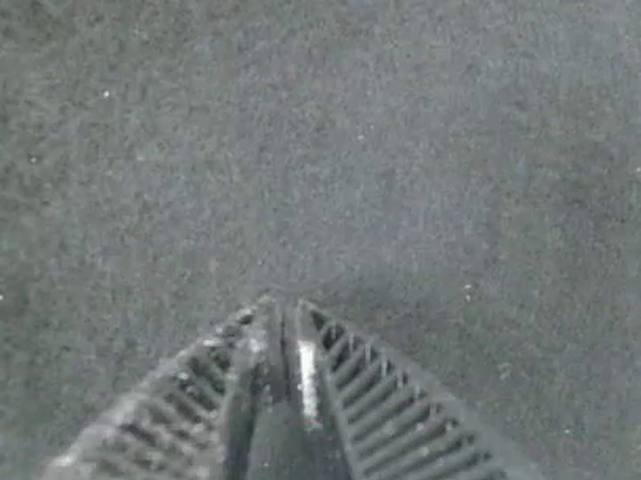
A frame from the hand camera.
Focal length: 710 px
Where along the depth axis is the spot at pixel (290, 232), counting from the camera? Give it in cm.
16.0cm
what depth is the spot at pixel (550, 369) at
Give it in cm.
17.8cm
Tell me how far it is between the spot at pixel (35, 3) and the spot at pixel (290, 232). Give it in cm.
7.1cm
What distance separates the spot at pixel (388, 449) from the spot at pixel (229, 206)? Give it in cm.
7.5cm
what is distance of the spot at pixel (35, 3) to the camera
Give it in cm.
14.8cm
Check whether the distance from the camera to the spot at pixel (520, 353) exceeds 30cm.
No
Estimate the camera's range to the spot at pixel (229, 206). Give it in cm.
15.6cm
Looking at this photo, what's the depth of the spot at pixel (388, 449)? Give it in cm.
9.6cm
